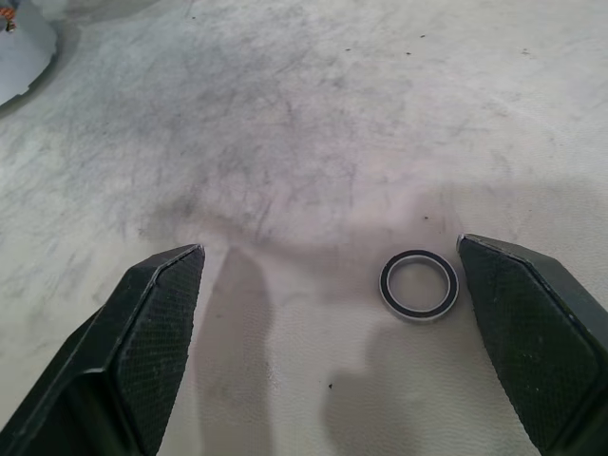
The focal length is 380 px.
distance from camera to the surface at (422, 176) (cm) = 12.4
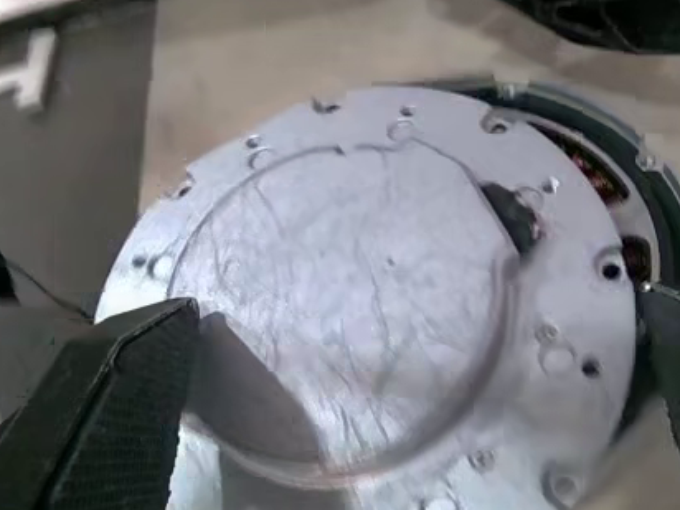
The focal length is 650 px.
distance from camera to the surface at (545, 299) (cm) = 9.7
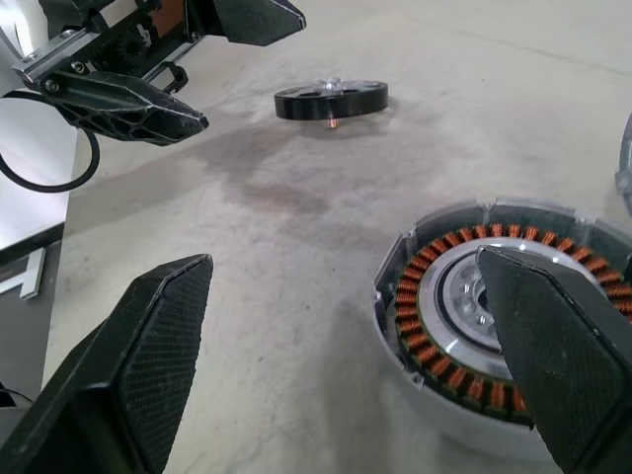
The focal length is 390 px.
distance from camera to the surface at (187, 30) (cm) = 20.3
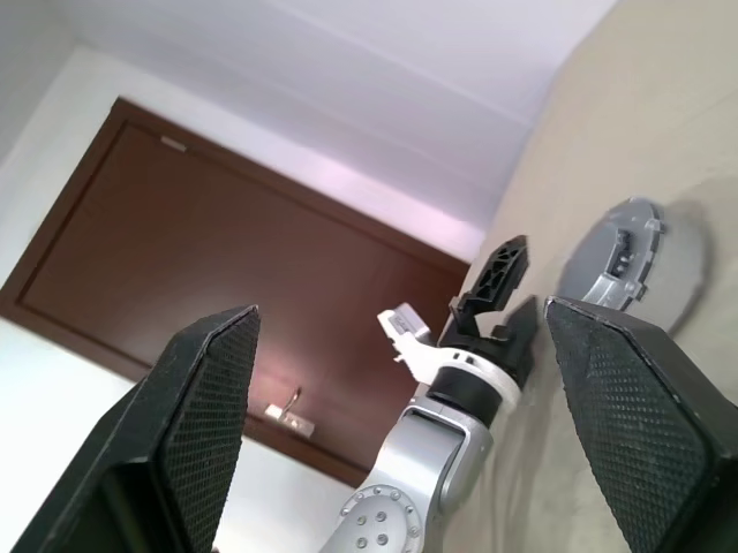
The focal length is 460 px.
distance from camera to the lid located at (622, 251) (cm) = 25.8
